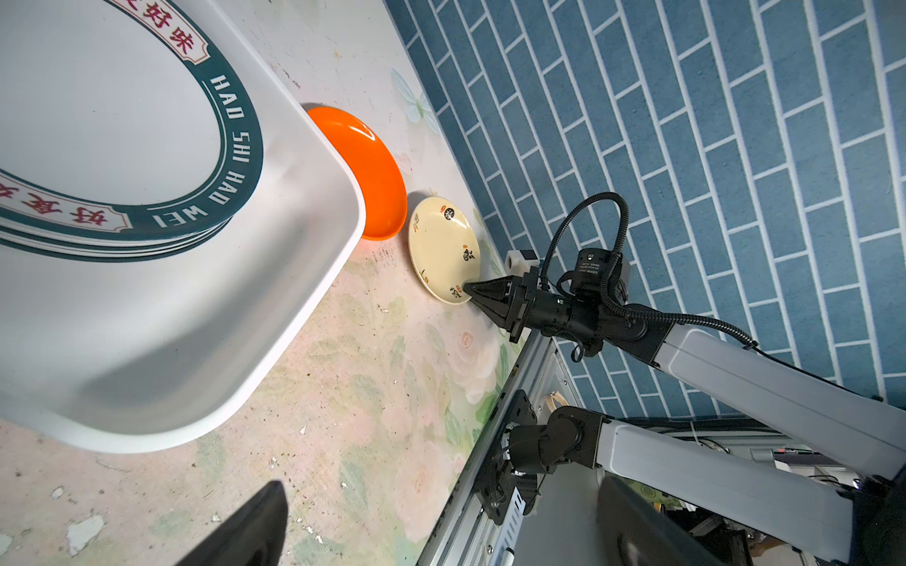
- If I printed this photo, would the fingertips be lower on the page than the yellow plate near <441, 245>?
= Yes.
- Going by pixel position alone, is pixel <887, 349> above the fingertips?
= Yes.
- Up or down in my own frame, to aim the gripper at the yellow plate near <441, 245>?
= down
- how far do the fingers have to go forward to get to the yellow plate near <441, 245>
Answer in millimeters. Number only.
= 414
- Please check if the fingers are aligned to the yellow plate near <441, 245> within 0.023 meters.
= No.
